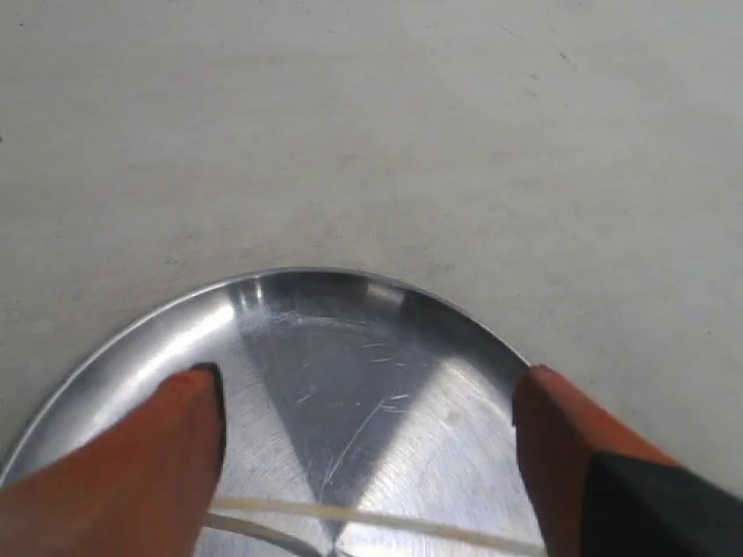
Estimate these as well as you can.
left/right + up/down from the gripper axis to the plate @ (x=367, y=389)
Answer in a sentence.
It's 0.3 centimeters left and 7.9 centimeters down in the gripper's frame.
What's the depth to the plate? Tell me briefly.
Roughly 26.3 centimeters.
